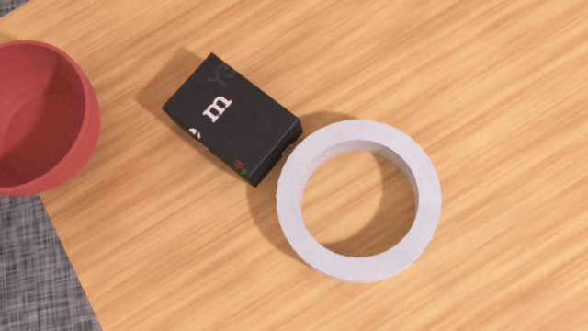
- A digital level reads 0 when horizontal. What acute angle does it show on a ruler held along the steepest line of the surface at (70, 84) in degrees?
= 62
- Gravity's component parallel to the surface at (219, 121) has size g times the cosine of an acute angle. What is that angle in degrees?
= 90
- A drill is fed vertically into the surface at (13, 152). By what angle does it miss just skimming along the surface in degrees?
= 90
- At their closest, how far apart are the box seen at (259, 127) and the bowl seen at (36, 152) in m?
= 0.04
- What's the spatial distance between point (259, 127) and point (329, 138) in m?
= 0.05
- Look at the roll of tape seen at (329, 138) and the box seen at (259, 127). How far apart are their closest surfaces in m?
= 0.01
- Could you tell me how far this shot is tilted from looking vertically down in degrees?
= 17
